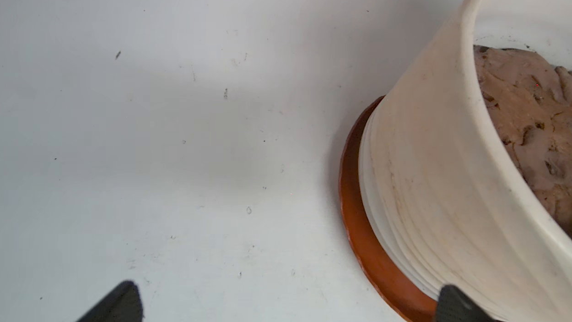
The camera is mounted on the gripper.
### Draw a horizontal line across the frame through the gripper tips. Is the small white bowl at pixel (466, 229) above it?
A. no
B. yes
B. yes

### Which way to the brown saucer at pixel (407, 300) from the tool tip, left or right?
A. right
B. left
A. right

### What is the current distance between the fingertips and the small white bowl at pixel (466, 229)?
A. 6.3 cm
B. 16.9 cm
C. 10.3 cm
C. 10.3 cm

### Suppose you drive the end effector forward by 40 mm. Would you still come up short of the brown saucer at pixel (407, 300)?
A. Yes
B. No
A. Yes

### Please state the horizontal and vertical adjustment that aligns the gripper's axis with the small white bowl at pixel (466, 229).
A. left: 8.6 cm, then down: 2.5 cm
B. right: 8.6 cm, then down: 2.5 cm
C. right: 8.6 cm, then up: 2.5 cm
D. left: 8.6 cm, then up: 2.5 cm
B. right: 8.6 cm, then down: 2.5 cm

